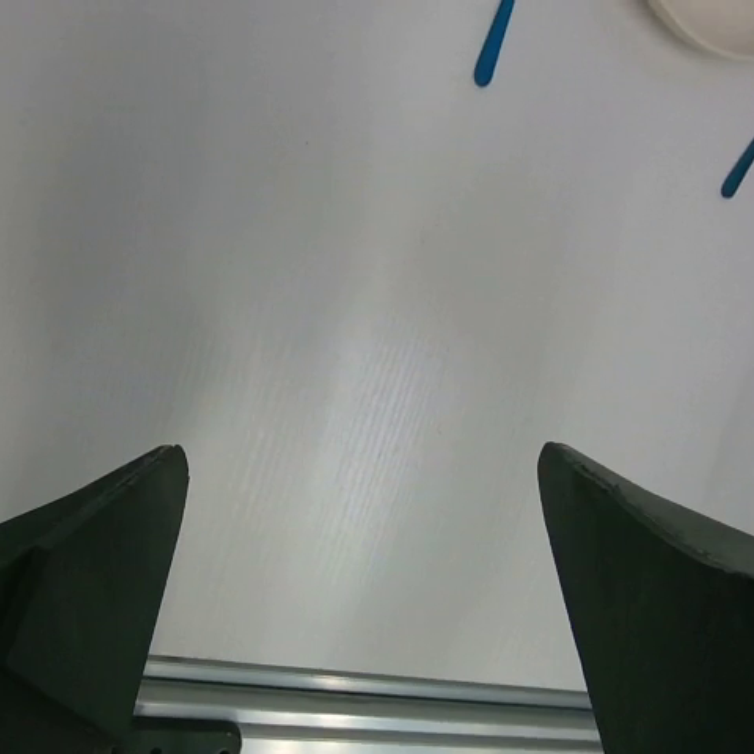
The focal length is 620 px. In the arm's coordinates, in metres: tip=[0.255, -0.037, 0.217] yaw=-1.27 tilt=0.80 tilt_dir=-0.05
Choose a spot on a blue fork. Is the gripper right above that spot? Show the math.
Blue fork: at (737, 173)
Where the gripper would land: (242, 369)
Error right in the image ≈ 0.343 m
Error up in the image ≈ 0.122 m
Image right, in the arm's axes = (cos(yaw), sin(yaw)) = (cos(-1.27), sin(-1.27)) = (0.296, -0.955)
Image up, in the arm's axes = (-sin(yaw), cos(yaw)) = (0.955, 0.296)
Move = error right * image right + error up * image up = 0.343 * (0.296, -0.955) + 0.122 * (0.955, 0.296) = (0.218, -0.291) m
New position = tip + move = (0.255, -0.037) + (0.218, -0.291) = (0.473, -0.328) m
Distance to move = sqrt(0.218^2 + (-0.291)^2) = 0.364 m
Lined up (within 0.02 m)? 0.364 >= 0.02, so no
